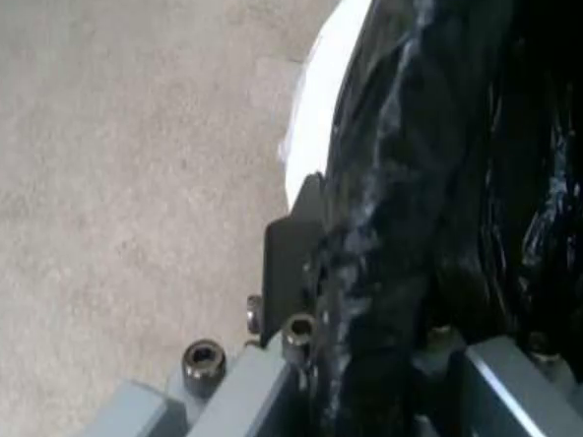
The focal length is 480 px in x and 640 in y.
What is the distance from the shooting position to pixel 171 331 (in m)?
0.44

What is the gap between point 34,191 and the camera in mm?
512

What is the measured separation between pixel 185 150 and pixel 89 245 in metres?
0.12

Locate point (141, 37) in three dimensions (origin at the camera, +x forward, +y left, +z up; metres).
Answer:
(0.543, 0.172, 0.155)

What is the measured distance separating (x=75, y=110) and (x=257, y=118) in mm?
215

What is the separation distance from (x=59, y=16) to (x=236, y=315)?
37.1 cm

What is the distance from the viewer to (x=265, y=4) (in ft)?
1.72

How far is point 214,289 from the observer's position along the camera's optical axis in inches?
17.63

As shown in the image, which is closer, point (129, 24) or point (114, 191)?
point (114, 191)

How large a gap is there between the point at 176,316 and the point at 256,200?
11.2cm

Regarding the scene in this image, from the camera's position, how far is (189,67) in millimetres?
520

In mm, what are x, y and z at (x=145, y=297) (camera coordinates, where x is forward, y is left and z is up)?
(457, 140, -57)

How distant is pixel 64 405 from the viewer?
441mm

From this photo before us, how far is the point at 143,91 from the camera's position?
0.52 metres

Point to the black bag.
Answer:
[410,153]

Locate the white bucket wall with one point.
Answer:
(331, 83)

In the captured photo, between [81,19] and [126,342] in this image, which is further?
[81,19]

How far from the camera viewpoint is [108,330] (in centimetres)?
45.4

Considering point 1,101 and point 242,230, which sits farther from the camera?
point 1,101
